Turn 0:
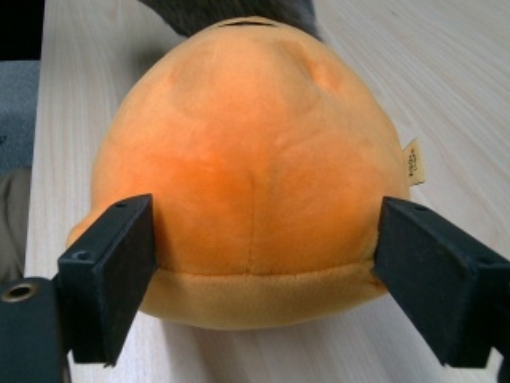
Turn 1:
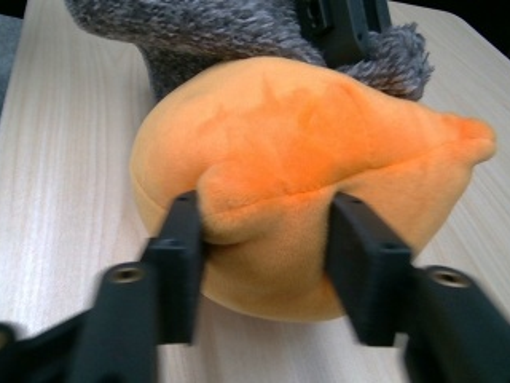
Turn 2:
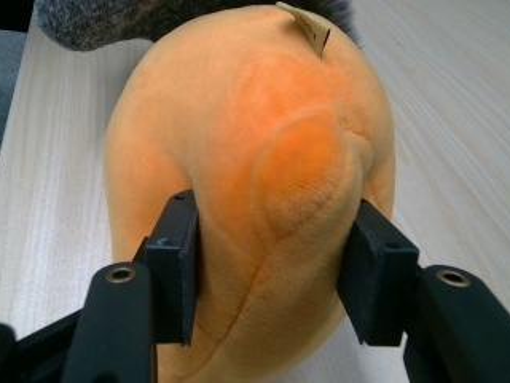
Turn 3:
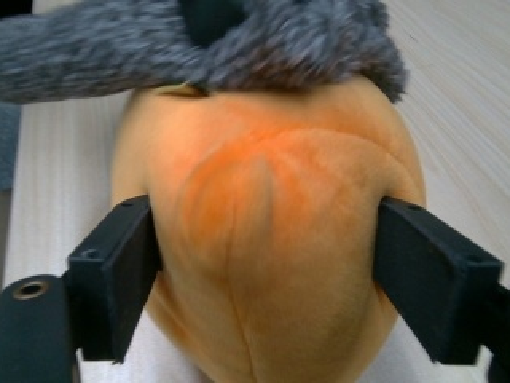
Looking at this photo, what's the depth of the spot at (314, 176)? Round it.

8cm

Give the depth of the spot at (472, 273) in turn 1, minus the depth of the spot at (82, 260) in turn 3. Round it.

17cm

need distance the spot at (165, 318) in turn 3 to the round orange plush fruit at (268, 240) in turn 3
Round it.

4cm

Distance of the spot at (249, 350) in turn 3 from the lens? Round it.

9cm

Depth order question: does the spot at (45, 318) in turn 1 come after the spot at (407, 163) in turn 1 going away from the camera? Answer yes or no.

yes

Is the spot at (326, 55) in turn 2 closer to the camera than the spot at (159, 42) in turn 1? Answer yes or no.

yes

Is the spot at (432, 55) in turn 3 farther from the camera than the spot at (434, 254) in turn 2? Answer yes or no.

yes

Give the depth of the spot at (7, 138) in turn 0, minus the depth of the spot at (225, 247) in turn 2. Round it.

108cm

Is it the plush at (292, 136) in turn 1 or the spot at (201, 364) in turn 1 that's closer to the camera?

the plush at (292, 136) in turn 1

